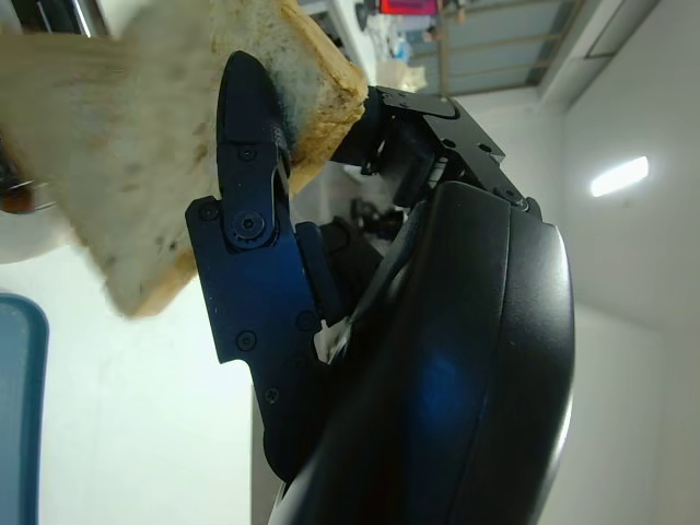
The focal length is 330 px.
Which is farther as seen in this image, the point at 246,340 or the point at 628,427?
the point at 628,427

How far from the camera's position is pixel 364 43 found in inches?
47.10

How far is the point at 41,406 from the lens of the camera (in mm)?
267

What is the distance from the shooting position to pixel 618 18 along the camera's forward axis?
10.322 ft

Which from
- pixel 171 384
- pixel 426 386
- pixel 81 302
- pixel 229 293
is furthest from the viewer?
pixel 171 384

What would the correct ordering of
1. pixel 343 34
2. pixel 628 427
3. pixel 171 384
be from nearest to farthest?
1. pixel 171 384
2. pixel 343 34
3. pixel 628 427

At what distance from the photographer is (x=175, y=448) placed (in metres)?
0.428

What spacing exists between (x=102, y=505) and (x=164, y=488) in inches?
3.65

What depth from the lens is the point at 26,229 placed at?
0.128 meters

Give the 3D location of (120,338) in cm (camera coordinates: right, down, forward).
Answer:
(-23.4, 8.5, 35.0)

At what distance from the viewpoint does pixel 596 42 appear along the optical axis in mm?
3466

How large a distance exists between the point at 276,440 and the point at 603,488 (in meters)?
4.153

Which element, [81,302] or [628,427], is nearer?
[81,302]

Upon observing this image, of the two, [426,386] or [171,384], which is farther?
[171,384]

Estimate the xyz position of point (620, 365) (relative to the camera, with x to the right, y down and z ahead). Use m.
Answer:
(2.604, 0.995, 3.023)

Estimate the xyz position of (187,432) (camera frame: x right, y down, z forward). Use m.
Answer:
(-0.208, 0.236, 0.447)

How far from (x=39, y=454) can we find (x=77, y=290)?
13.9cm

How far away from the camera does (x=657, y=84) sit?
295.6 cm

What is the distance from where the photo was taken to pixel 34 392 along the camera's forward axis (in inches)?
10.40

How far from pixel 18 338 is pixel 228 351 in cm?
29.6

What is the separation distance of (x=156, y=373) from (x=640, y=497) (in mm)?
4163

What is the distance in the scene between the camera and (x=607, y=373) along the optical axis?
303.7 centimetres

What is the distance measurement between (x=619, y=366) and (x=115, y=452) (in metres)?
3.981
